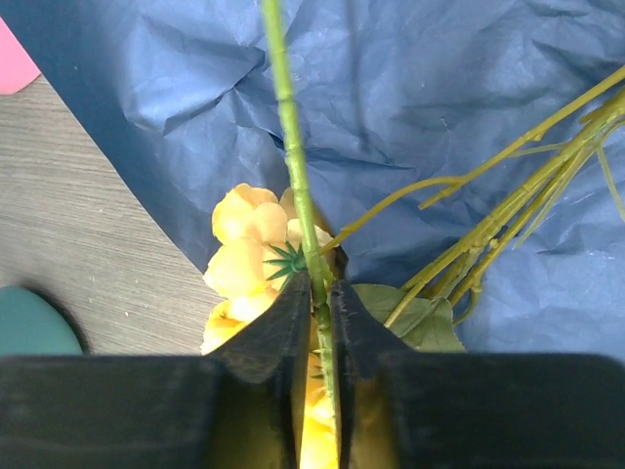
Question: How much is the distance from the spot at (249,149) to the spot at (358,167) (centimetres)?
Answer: approx. 4.8 cm

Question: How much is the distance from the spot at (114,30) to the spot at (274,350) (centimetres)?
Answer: approx. 13.4 cm

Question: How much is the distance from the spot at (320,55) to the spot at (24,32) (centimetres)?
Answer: approx. 9.4 cm

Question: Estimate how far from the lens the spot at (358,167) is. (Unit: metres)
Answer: approx. 0.161 m

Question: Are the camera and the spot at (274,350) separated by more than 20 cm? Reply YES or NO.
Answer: NO

